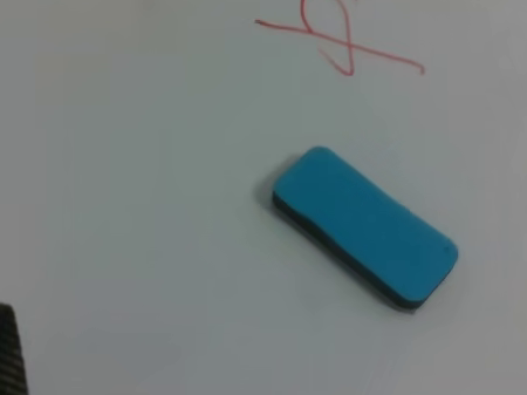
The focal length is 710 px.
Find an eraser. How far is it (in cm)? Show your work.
Position in the image: (365, 229)
Edge pixels: (289, 165), (438, 285)
Apparent size = √((438 − 289)² + (285 − 165)²) = 191 px
Real size ≈ 10.8 cm
Depth = focal length × real size / apparent size = 710 × 10.8 / 191 = 40.1 cm
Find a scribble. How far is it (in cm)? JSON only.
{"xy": [336, 32], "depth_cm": 48.3}
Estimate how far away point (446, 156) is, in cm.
45.2
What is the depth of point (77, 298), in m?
0.393
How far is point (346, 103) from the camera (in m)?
0.461
